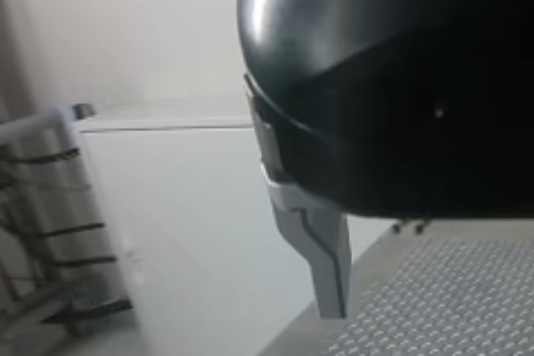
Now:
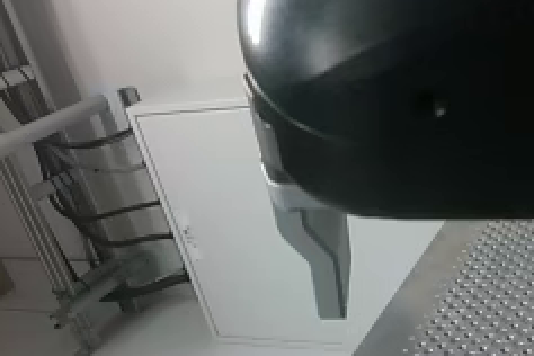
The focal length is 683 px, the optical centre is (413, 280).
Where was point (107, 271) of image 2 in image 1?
[51, 292]
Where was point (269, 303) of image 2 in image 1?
[213, 333]
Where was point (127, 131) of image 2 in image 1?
[78, 148]
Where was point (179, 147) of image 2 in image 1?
[124, 165]
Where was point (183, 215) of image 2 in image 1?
[129, 238]
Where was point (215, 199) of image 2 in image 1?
[160, 221]
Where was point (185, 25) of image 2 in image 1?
[145, 42]
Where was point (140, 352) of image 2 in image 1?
out of view
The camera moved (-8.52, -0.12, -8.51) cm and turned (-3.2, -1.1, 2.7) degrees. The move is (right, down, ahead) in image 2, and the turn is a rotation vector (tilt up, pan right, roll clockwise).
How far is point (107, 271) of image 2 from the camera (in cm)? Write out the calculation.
In image 1: (51, 292)
Lens distortion: small
Without the rotation = (51, 292) rotated by (3.2, 1.1, -2.7) degrees = (68, 270)
Parallax in x = 68 - 107 = -39 px
Pixels from centre = 68 - 413 = -345 px
Depth = (focal length * move right - pixels from centre * move ahead) / parallax = (683 * (-8.52) - (-345) * (-8.51)) / (-39) = (-5819.16 - 2935.95) / (-39) = -8755.11 / (-39) = 224.5 cm
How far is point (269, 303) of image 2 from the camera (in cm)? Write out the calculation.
In image 1: (213, 333)
Lens distortion: small
Without the rotation = (213, 333) rotated by (3.2, 1.1, -2.7) degrees = (230, 304)
Parallax in x = 230 - 269 = -39 px
Pixels from centre = 230 - 413 = -183 px
Depth = (focal length * move right - pixels from centre * move ahead) / parallax = (683 * (-8.52) - (-183) * (-8.51)) / (-39) = (-5819.16 - 1557.33) / (-39) = -7376.49 / (-39) = 189.1 cm
